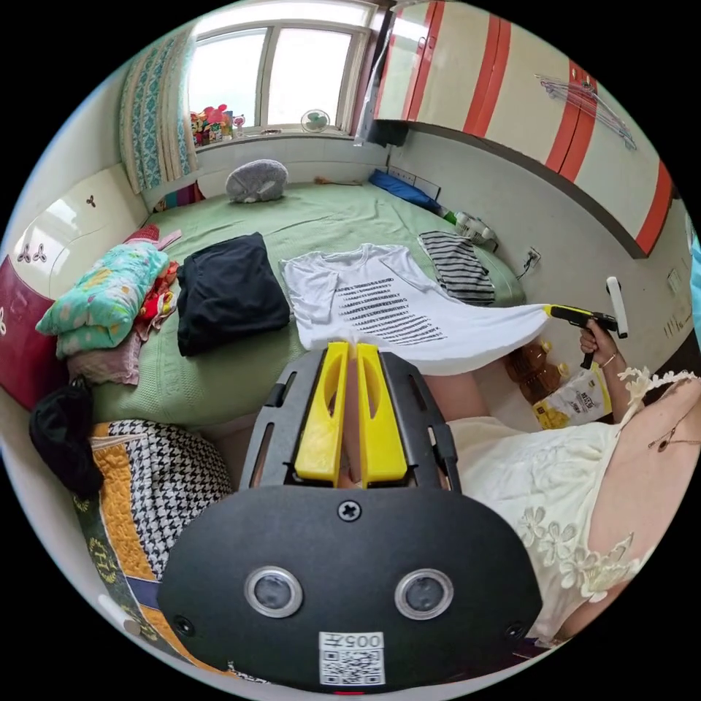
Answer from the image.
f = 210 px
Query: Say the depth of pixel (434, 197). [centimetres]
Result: ~168 cm
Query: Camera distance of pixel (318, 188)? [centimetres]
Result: ~166 cm
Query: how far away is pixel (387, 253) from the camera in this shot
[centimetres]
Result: ~99 cm
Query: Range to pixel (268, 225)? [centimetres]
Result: ~108 cm
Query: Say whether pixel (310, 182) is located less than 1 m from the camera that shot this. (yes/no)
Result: no
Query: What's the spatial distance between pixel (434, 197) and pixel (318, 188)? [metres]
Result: ~1.21 m
